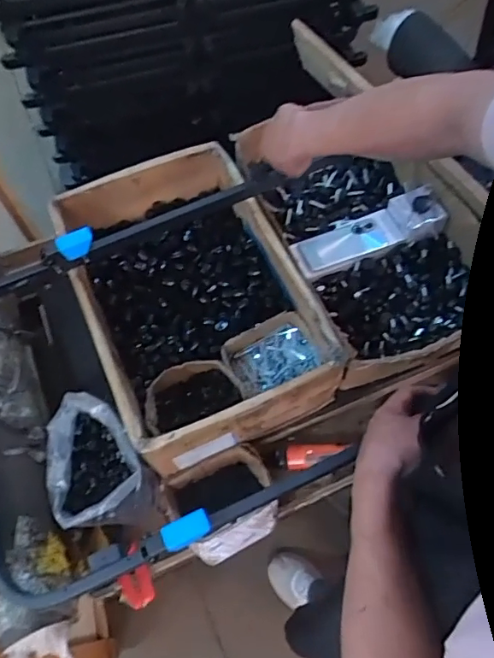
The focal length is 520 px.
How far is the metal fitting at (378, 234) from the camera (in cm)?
98.5
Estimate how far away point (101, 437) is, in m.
0.76
